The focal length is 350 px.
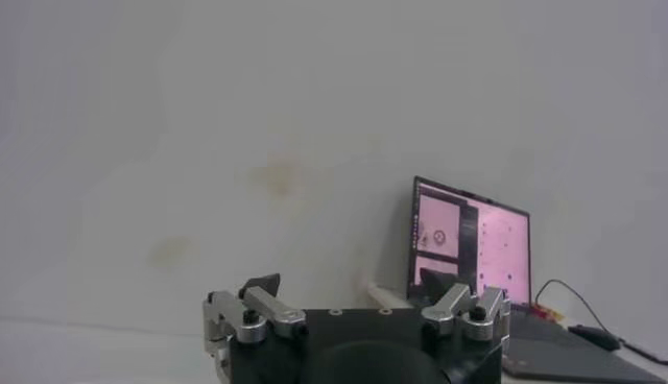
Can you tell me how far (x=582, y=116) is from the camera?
92.6 centimetres

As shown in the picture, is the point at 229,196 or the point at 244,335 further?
the point at 229,196

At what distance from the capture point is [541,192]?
2.940 ft

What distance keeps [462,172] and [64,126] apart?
30.81 inches

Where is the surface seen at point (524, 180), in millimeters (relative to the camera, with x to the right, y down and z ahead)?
(480, -47, 873)

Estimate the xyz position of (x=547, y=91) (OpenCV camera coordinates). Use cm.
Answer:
(54.3, -27.6, 87.8)

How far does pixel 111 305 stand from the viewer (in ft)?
1.907

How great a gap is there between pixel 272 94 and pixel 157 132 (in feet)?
0.706

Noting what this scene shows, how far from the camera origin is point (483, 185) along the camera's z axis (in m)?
0.831

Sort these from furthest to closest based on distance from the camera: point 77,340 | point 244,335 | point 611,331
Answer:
1. point 611,331
2. point 77,340
3. point 244,335

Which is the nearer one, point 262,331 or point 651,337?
point 262,331

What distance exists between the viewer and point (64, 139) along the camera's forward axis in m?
0.547

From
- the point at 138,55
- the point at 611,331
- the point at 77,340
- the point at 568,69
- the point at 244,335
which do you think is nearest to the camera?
the point at 244,335

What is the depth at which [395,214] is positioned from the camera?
29.81 inches

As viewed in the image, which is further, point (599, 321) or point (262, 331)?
point (599, 321)

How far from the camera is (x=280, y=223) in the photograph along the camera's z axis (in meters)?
0.674

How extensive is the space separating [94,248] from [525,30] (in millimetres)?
1039

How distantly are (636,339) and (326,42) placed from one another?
1.273 m

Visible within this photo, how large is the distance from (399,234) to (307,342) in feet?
2.094

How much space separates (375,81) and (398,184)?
222 mm

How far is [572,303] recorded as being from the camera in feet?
3.031

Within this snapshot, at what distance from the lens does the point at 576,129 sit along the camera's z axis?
92.3 centimetres

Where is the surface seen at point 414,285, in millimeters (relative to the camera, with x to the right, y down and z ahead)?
(151, 168, 663)
